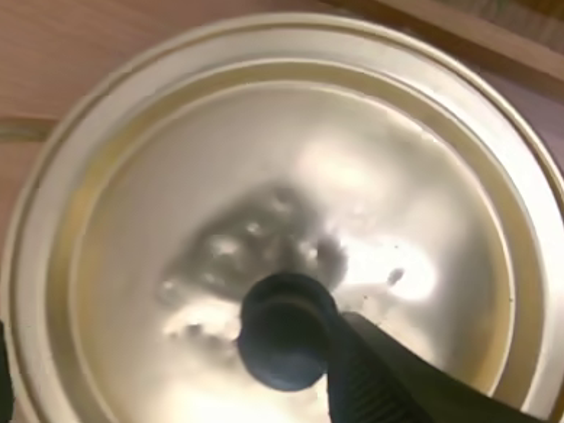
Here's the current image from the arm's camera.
Query: Looking at this photo, is the knob located at (x=282, y=332) farther from the camera than the lid located at (x=399, y=196)?
Result: No.
Query: How far off is the surface at (x=197, y=419) from whoever took this picture? Tell me briefly.
Result: Estimated at 170 mm.
Query: Range to the surface at (x=242, y=186)? Answer in a sentence.
Result: I'd say 162 mm.
Query: the depth at the surface at (x=282, y=365)? Tell me briefly.
Result: Maybe 136 mm.
Query: What's the depth to the surface at (x=116, y=290)? Answer in a sentence.
Result: It's roughly 166 mm from the lens.
Query: I'd like the distance from the camera to the surface at (x=234, y=331). Tell me briefly.
Result: 165 mm, roughly.
Query: Could you estimate how far the surface at (x=279, y=87) is from the camera? Answer in a sentence.
Result: The surface at (x=279, y=87) sits about 161 mm away.
